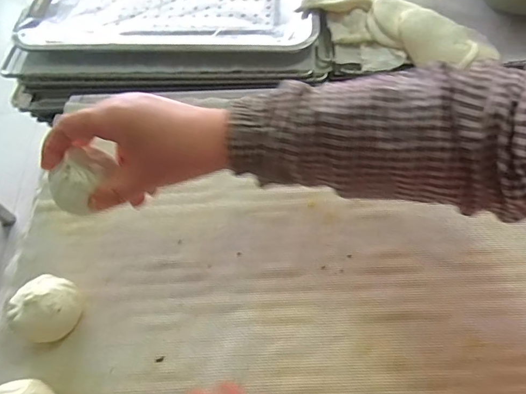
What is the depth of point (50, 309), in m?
0.323
